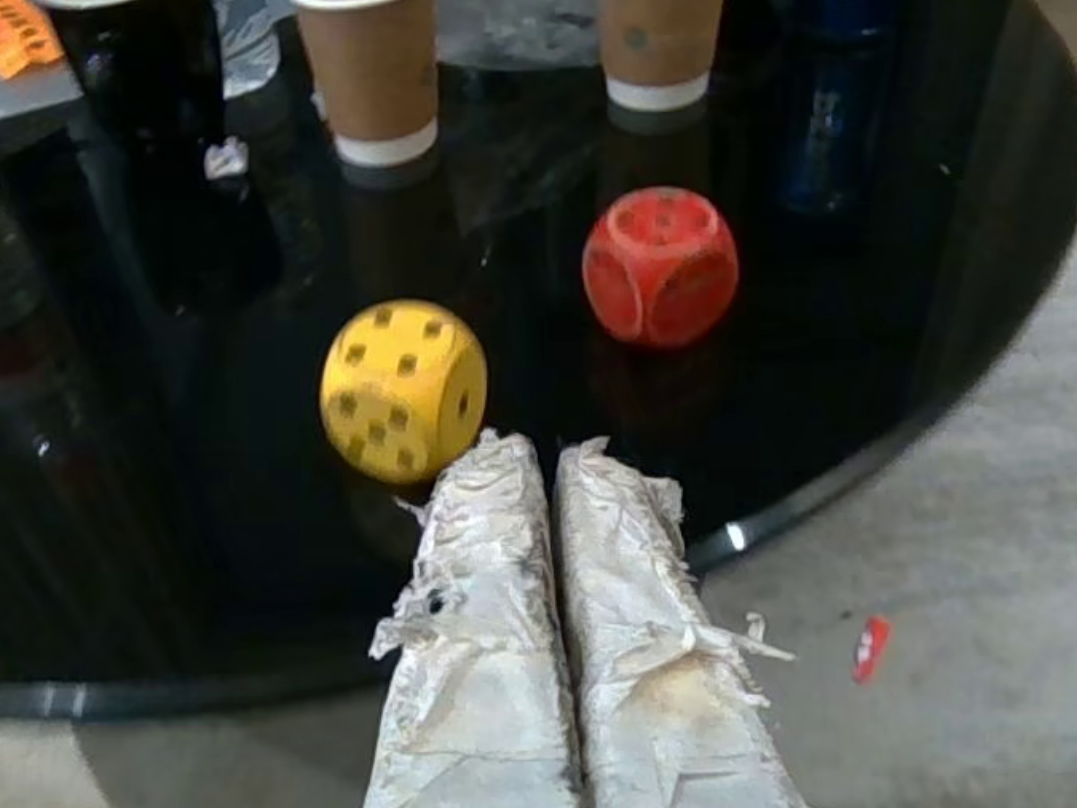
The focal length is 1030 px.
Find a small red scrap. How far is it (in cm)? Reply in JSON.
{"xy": [868, 649], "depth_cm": 83.8}
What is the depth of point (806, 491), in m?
0.393
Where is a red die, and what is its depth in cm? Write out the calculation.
Location: (659, 267)
Edges: (653, 348), (668, 187)
Apparent span = √((668 − 653)² + (348 − 187)²) = 162 px
Actual span ≈ 6.9 cm
Depth = focal length × actual span ÷ apparent span = 1030 × 6.9 ÷ 162 = 43.9 cm
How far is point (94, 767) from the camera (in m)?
0.849
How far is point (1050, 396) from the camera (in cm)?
100.1
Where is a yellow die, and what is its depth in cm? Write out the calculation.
Location: (404, 390)
Edges: (337, 453), (469, 327)
Apparent span = √((469 − 337)² + (453 − 327)²) = 182 px
Actual span ≈ 7.2 cm
Depth = focal length × actual span ÷ apparent span = 1030 × 7.2 ÷ 182 = 40.7 cm
